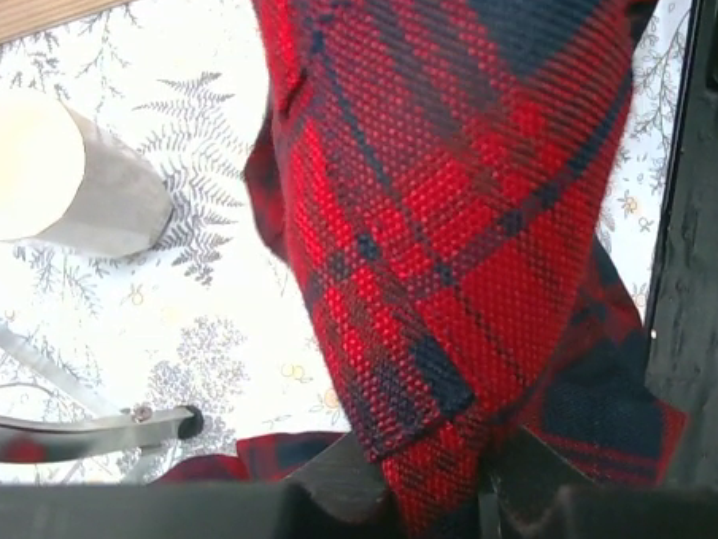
[request] Quick one, camera's view: which side of the white cup is farther from the gripper, right or left? Return JSON.
[reply] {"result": "left"}
[request] Which side of the white cup do I put my fingers on to slide it farther from the gripper, right or left, in the camera view? Return JSON.
[reply] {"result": "right"}
